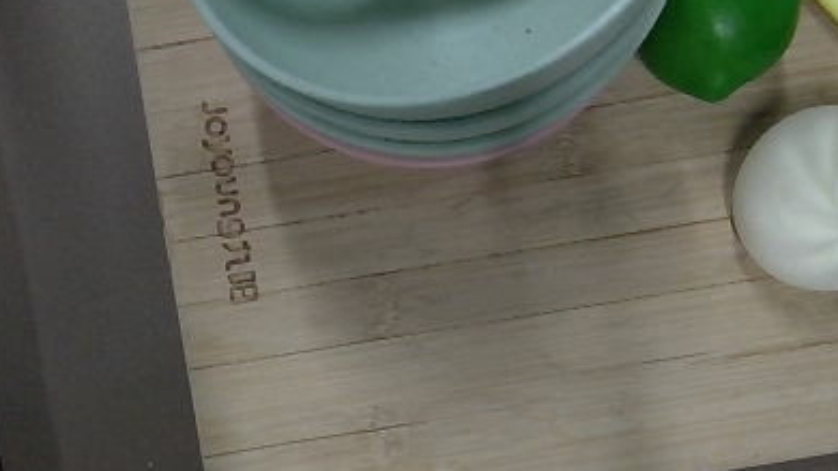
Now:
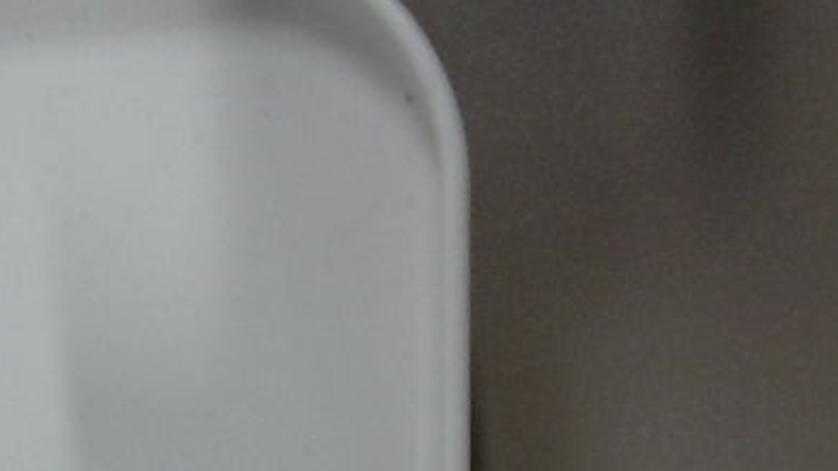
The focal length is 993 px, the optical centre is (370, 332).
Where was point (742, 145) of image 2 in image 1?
[37, 136]
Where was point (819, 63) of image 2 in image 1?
[71, 85]
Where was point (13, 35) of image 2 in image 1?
out of view
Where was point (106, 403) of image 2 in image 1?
out of view
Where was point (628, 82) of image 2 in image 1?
out of view
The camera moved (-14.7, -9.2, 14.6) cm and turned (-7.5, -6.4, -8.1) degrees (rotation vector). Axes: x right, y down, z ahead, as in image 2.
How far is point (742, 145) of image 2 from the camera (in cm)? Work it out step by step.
Match in image 1: (37, 136)
Lens distortion: small
Corrected for the turn = (37, 136) rotated by (7.5, 6.4, 8.1) degrees = (186, -33)
Disparity in x = 186 - 742 = -556 px
Pixels from centre = 186 - 370 = -184 px
Depth = (focal length * move right - pixels from centre * move ahead) / disparity = (993 * (-14.7) - (-184) * 14.6) / (-556) = (-14597.1 - (-2686.4)) / (-556) = -11910.7 / (-556) = 21.4 cm
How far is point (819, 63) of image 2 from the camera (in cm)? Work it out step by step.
Match in image 1: (71, 85)
Lens distortion: small
Corrected for the turn = (71, 85) rotated by (7.5, 6.4, 8.1) degrees = (225, -83)
Disparity in x = 225 - 819 = -594 px
Pixels from centre = 225 - 370 = -145 px
Depth = (focal length * move right - pixels from centre * move ahead) / disparity = (993 * (-14.7) - (-145) * 14.6) / (-594) = (-14597.1 - (-2117)) / (-594) = -12480.1 / (-594) = 21.0 cm
